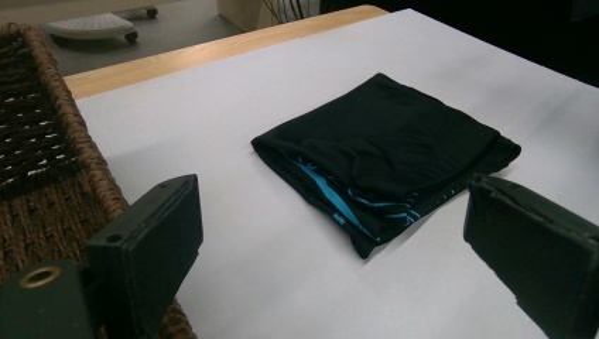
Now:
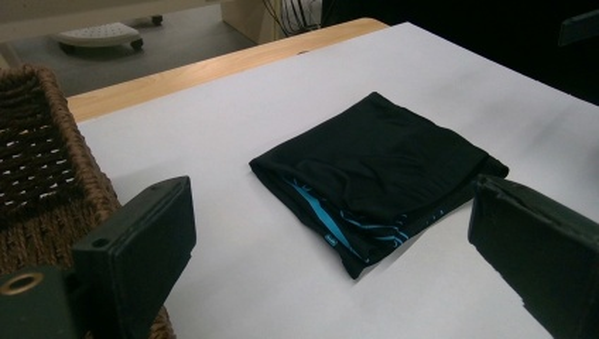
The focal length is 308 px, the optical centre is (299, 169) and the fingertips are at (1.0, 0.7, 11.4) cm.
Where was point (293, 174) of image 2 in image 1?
[297, 152]
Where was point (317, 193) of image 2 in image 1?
[324, 171]
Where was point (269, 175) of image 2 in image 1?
[271, 154]
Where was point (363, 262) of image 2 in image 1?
[374, 240]
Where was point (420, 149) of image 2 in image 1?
[429, 127]
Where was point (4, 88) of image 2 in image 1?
out of view
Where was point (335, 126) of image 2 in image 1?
[341, 106]
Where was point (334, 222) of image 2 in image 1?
[342, 200]
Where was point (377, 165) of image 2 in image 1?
[385, 144]
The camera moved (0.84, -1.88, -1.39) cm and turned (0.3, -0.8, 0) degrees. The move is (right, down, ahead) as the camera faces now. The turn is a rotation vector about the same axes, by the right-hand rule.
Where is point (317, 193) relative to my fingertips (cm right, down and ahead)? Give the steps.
Same point in image 1: (324, 171)
Lens distortion: small
With the camera's turn undone = (324, 171) rotated by (-0.3, 0.8, 0) degrees = (328, 173)
Disparity in y = 173 - 193 = -20 px
Pixels from centre = 173 - 169 = 4 px
Depth = (focal length × move down - pixels from centre × move ahead) / disparity = (308 × (-1.88) - 4 × (-1.39)) / (-20) = (-579.04 - (-5.56)) / (-20) = -573.48 / (-20) = 28.7 cm
Right of the camera = (x - centre x) × depth / focal length = (317 - 299) × 28.7 / 308 = 1.7 cm
Down from the camera = (y - centre y) × depth / focal length = (193 - 169) × 28.7 / 308 = 2.2 cm
Offset = (right, down, depth) - fingertips = (1.7, 2.2, 28.7) - (1.0, 0.7, 11.4) = (0.7, 1.5, 17.3) cm
If I closed now, would that point be between the fingertips? no
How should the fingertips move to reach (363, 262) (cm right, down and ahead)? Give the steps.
Same point in image 1: (374, 240)
Lens distortion: small
With the camera's turn undone = (374, 240) rotated by (-0.3, 0.8, 0) degrees = (379, 242)
Disparity in y = 242 - 262 = -20 px
Pixels from centre = 242 - 169 = 73 px
Depth = (focal length × move down - pixels from centre × move ahead) / disparity = (308 × (-1.88) - 73 × (-1.39)) / (-20) = (-579.04 - (-101.47)) / (-20) = -477.57 / (-20) = 23.9 cm
Right of the camera = (x - centre x) × depth / focal length = (363 - 299) × 23.9 / 308 = 5.0 cm
Down from the camera = (y - centre y) × depth / focal length = (262 - 169) × 23.9 / 308 = 7.2 cm
Offset = (right, down, depth) - fingertips = (5.0, 7.2, 23.9) - (1.0, 0.7, 11.4) = (4.0, 6.5, 12.5) cm
If I closed now, would that point be between the fingertips? no
